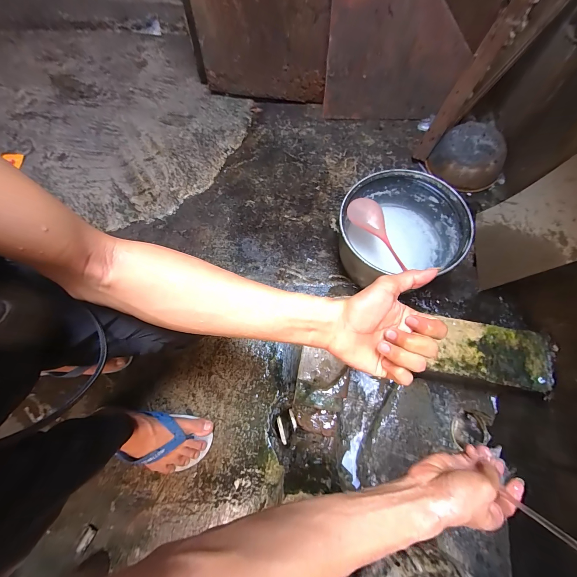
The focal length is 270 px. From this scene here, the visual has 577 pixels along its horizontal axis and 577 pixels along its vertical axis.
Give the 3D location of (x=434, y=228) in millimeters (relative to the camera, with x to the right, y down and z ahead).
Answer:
(317, -130, 580)

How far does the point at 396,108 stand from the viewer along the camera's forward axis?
778 mm

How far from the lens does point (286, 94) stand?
0.839 metres

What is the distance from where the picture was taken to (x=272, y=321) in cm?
26.9

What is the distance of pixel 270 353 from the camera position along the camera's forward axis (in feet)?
1.900

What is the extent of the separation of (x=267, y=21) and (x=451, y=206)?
0.671m

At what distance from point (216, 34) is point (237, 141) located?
0.268 m

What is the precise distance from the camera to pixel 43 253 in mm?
202

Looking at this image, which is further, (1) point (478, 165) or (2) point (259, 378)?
(1) point (478, 165)

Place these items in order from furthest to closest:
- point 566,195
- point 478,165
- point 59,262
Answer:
point 478,165
point 566,195
point 59,262

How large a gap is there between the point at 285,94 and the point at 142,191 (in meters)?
0.526

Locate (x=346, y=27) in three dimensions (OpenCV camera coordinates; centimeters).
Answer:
(14.2, -64.3, 65.7)

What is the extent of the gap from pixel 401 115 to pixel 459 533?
103.5cm

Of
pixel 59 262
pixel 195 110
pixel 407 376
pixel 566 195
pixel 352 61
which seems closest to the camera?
pixel 59 262

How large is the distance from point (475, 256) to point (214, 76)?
89.7 centimetres

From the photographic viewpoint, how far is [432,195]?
55.2cm

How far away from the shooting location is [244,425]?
529mm

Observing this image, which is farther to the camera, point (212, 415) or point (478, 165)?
point (478, 165)

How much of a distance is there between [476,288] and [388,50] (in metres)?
0.638

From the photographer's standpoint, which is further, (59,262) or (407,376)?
(407,376)

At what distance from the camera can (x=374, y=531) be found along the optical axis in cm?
25.7

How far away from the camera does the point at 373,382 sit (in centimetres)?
60.9

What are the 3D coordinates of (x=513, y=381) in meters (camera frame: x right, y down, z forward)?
(0.396, 0.165, 0.471)
